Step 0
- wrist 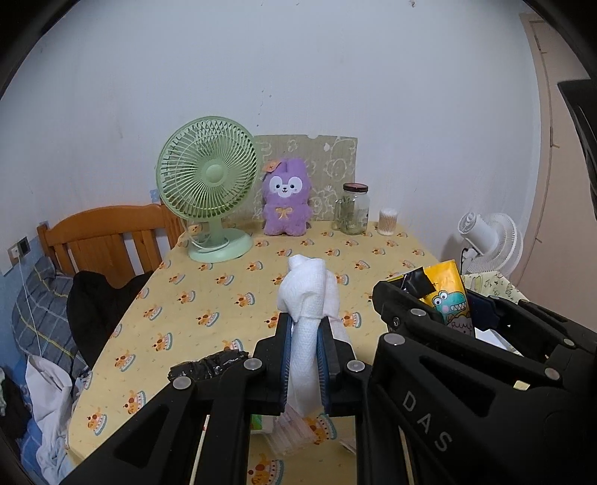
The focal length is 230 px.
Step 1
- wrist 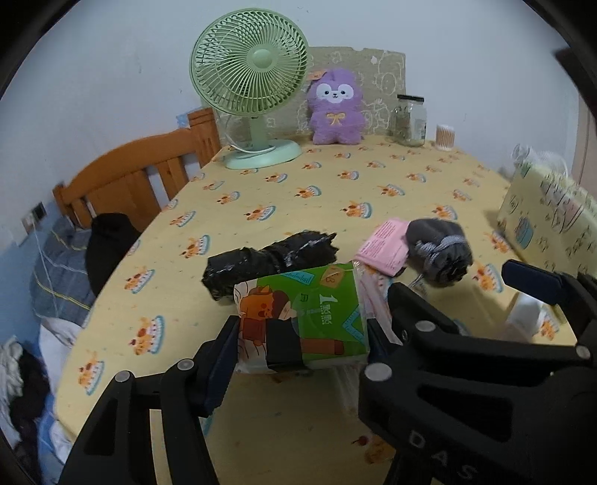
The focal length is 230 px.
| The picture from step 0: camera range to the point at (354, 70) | 50.8 centimetres |
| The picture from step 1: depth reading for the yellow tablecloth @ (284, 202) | 29.4 centimetres |
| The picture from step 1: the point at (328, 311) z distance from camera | 10.6 centimetres |
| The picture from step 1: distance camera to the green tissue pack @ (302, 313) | 10.8 centimetres |
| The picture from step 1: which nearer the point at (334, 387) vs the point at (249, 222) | the point at (334, 387) |
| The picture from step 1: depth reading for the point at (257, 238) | 23.6 centimetres |
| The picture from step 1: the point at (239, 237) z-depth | 24.2 centimetres |
